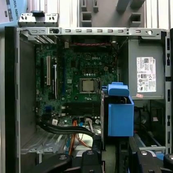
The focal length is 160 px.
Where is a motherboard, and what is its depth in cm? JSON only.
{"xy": [83, 80], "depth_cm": 48.1}
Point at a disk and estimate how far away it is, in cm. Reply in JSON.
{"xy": [120, 116], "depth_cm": 12.1}
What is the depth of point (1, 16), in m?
0.461
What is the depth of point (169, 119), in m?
0.346
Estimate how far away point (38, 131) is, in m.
0.480
